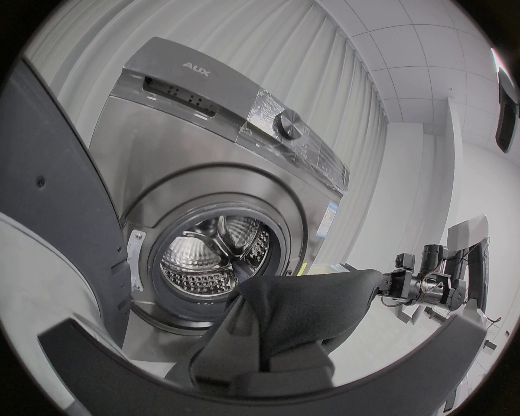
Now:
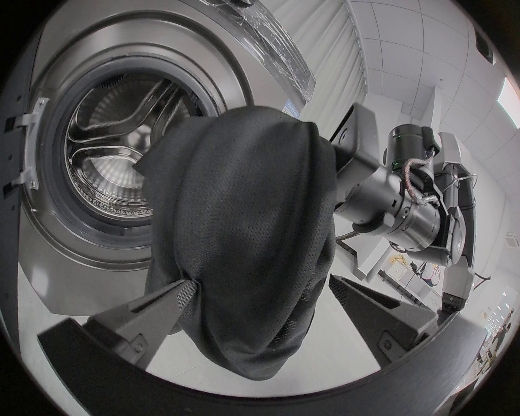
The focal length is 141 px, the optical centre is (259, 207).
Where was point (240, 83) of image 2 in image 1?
[296, 205]
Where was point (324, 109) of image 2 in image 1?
[352, 157]
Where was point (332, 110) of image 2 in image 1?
[360, 155]
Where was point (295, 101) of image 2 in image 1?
[334, 199]
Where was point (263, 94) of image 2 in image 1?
[312, 207]
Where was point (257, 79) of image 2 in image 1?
[307, 198]
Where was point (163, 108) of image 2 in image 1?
hidden
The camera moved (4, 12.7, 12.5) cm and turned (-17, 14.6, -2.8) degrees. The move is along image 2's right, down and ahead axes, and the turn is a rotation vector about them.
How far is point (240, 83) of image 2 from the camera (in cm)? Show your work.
In image 1: (296, 205)
Lens distortion: too large to triangulate
Estimated depth ≈ 20.4 cm
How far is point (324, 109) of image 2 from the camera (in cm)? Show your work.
In image 1: (352, 157)
Lens distortion: too large to triangulate
Estimated depth ≈ 121.8 cm
